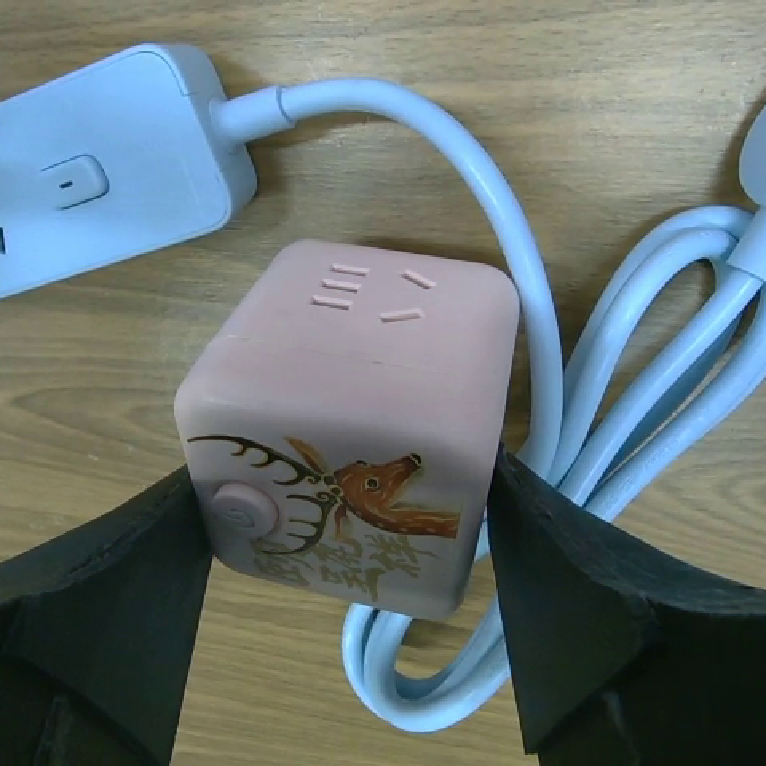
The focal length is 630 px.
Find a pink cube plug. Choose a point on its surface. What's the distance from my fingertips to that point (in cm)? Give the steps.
Where the fingertips would meet: at (353, 469), depth ≈ 14.9 cm
Pink cube plug: at (348, 422), depth ≈ 10.2 cm
Ahead = object depth − fingertip depth = 10.2 − 14.9 = -4.7 cm
Right of the fingertips ≈ 0.1 cm
Down from the fingertips ≈ -1.4 cm
Distance = √(ahead² + right² + down²) = √((-4.7)² + 0.1² + (-1.4)²) = 4.9 cm
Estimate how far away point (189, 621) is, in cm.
12.3
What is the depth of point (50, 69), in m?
0.178
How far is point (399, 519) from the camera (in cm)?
11.3
